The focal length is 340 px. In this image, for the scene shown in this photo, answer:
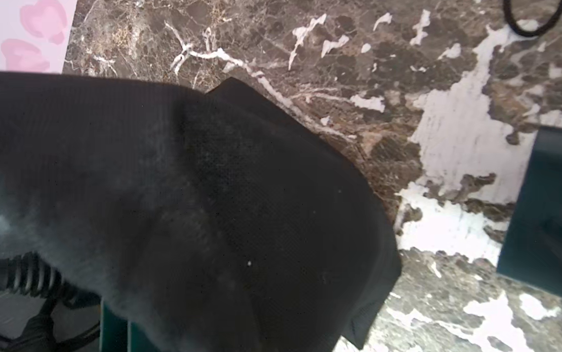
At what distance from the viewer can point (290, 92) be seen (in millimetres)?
260

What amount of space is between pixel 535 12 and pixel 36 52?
579mm

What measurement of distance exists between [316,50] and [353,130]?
2.48 inches

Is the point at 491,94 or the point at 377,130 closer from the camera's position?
the point at 491,94

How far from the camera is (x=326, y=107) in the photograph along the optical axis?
245 millimetres

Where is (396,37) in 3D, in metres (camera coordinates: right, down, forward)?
(0.073, -0.083, 0.224)

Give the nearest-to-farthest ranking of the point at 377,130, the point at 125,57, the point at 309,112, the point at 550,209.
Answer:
1. the point at 550,209
2. the point at 377,130
3. the point at 309,112
4. the point at 125,57

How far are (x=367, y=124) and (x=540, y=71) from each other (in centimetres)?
8.9

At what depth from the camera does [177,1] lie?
0.33 meters

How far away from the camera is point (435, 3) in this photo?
21.4cm

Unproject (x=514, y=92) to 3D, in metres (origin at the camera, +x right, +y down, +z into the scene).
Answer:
(0.123, -0.042, 0.194)

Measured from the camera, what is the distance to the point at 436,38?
213 millimetres

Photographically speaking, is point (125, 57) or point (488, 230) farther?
point (125, 57)

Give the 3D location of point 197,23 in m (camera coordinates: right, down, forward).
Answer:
(-0.080, -0.135, 0.312)

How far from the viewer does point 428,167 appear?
213 mm

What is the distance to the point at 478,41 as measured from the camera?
203 mm

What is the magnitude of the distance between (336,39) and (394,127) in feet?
0.24

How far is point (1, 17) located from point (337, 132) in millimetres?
492

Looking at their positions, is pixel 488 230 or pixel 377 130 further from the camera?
pixel 377 130

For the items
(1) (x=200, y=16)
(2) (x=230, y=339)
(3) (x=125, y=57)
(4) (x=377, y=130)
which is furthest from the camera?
(3) (x=125, y=57)

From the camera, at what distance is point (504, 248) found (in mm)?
166

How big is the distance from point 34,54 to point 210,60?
353 millimetres

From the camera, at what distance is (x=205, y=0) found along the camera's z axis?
0.31m
